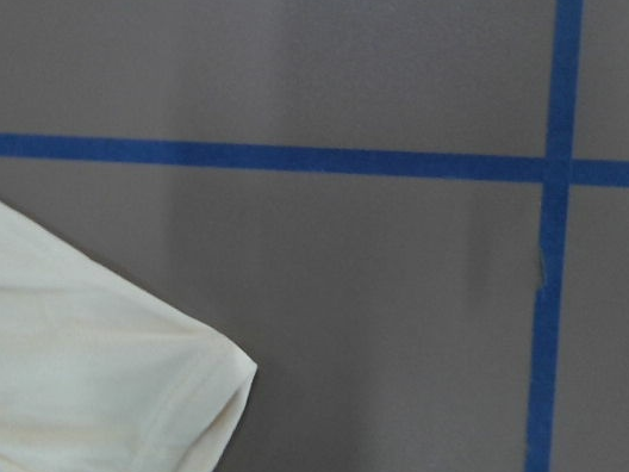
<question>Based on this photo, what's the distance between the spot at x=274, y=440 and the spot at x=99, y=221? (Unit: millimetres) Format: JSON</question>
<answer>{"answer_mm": 117}</answer>
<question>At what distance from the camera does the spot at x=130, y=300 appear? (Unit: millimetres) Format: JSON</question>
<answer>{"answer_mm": 226}</answer>
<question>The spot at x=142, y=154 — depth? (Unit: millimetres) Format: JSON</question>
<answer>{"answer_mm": 226}</answer>
